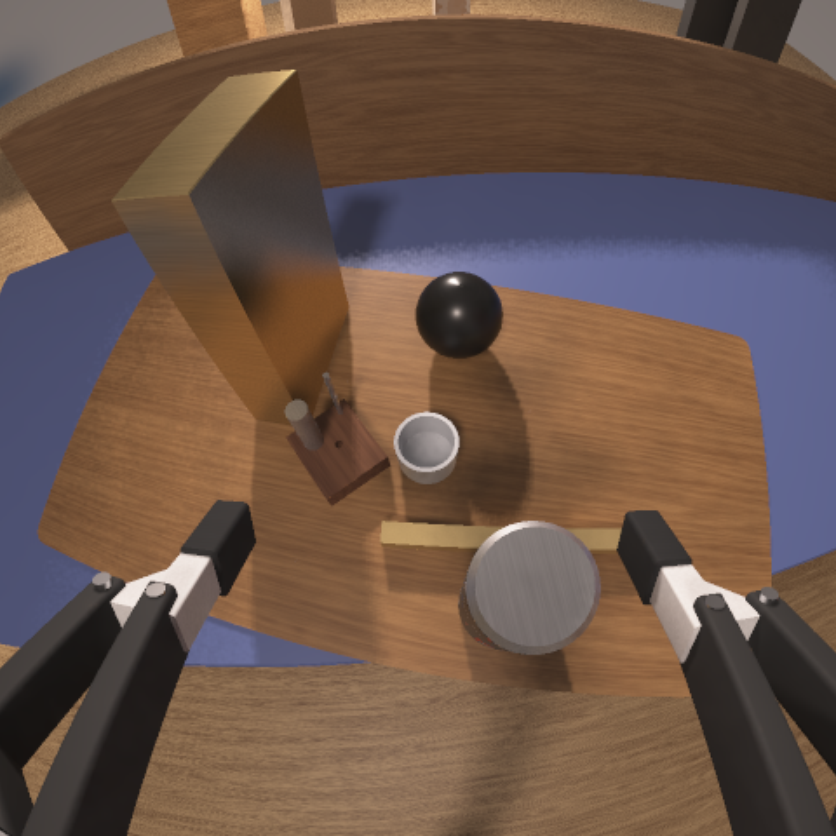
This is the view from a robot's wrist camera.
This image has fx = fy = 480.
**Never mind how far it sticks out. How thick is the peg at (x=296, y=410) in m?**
0.016

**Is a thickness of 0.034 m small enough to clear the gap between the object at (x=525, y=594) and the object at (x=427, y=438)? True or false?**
True.

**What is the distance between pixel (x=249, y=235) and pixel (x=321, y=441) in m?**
0.167

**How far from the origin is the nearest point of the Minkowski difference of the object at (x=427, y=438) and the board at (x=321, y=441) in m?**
0.006

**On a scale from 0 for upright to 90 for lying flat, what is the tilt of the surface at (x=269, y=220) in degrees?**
0

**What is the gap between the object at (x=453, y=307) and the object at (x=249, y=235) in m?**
0.071

